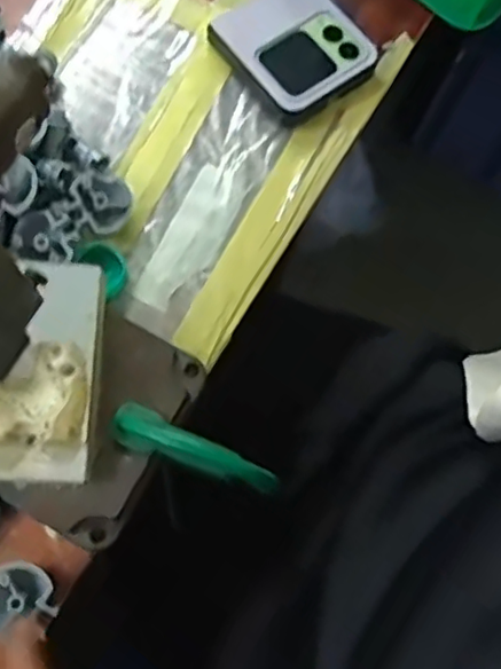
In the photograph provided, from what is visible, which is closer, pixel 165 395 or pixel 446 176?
pixel 165 395

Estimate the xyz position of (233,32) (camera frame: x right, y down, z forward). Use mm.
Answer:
(-11, -195, 434)

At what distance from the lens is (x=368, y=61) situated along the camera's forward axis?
0.438 metres

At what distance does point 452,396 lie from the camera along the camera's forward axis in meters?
0.480

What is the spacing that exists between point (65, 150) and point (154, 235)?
77mm

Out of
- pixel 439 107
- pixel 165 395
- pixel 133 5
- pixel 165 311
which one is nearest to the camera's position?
pixel 165 395

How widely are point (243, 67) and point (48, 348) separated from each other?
22.2cm

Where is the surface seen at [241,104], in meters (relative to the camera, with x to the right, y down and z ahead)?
(-0.006, -0.150, 0.442)

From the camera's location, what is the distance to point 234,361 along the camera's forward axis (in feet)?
1.509

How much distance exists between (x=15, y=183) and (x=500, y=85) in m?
0.888

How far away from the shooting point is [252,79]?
1.415ft

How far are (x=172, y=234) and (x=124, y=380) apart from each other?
0.105 meters

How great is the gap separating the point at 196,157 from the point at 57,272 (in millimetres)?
130

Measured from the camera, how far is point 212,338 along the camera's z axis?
0.401m

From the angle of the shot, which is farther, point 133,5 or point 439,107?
point 439,107

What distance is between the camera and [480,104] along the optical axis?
1.094 metres

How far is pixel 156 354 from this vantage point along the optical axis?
0.369 metres

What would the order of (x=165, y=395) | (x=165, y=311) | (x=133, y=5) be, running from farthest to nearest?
(x=133, y=5) > (x=165, y=311) > (x=165, y=395)

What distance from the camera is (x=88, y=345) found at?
0.341 metres

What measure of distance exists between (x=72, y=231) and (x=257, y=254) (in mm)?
110

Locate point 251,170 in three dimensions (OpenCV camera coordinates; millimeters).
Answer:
(1, -104, 431)

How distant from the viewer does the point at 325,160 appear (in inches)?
17.13

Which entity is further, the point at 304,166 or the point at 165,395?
the point at 304,166
